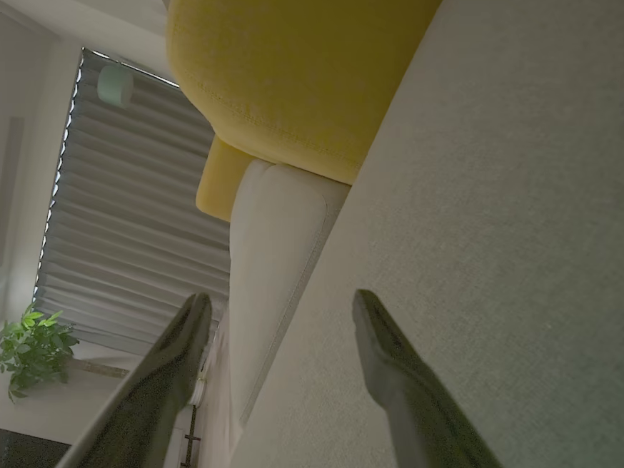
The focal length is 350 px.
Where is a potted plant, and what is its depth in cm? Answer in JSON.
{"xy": [36, 339], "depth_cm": 323.8}
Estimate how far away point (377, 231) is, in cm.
30.5
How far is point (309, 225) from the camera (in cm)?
66.5
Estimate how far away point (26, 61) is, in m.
2.972
